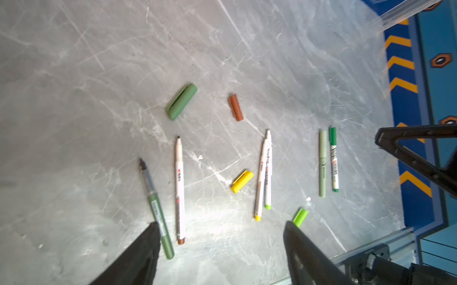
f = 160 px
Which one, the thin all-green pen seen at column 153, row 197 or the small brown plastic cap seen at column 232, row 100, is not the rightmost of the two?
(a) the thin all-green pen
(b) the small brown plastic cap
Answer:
(a)
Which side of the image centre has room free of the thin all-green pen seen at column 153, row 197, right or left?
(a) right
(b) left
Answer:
(a)
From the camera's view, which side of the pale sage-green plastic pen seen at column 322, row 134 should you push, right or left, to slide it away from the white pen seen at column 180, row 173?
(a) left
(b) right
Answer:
(a)
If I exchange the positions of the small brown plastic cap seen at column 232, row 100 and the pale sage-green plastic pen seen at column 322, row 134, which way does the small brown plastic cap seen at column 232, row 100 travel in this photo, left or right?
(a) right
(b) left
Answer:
(a)
